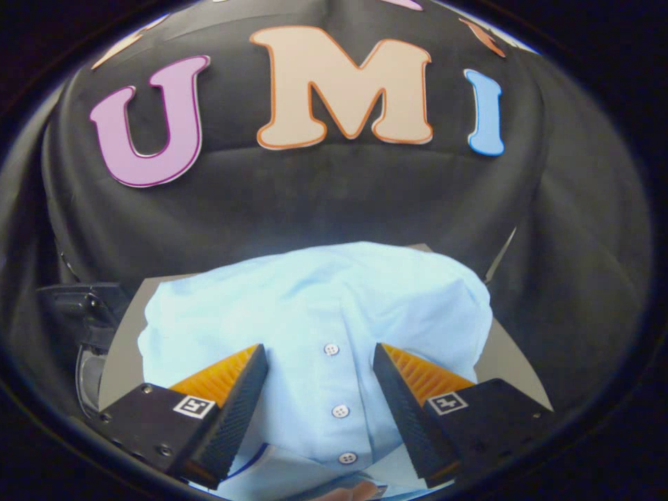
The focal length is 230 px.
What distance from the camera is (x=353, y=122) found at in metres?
0.362

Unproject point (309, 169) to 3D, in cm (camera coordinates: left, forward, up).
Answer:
(4.5, 41.6, 18.1)

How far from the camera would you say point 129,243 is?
41.4 centimetres

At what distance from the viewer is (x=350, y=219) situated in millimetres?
513

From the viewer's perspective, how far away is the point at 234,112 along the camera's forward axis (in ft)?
0.995

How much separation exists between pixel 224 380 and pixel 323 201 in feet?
1.411

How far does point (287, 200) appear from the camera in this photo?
0.452m

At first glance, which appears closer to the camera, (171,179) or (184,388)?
(184,388)

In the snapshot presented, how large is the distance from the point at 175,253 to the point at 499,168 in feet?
3.038

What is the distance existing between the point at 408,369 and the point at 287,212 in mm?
425

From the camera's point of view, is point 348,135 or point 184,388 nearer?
point 184,388

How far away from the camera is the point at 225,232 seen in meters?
0.466

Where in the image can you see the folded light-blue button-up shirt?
[319,313]

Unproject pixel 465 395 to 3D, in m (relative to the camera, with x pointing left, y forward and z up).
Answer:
(-0.055, 0.063, -0.067)

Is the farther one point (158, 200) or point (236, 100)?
point (158, 200)

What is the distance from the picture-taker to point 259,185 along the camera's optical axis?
41.7 centimetres

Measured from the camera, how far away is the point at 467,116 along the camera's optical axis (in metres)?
0.384

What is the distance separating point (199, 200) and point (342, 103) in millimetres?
357

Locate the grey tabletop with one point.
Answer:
(508, 362)
